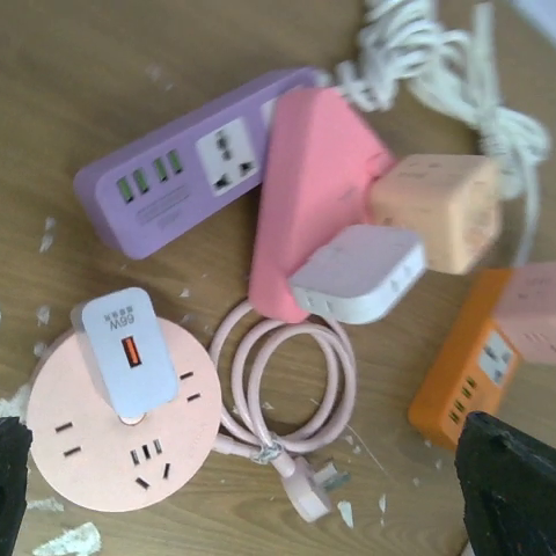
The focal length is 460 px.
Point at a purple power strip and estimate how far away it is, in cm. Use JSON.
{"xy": [148, 191], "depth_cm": 23.3}
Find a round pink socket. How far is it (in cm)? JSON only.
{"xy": [107, 463], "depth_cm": 22.6}
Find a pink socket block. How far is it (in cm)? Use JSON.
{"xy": [553, 312], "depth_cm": 31.6}
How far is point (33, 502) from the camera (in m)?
0.235
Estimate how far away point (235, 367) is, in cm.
28.3
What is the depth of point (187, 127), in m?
0.239
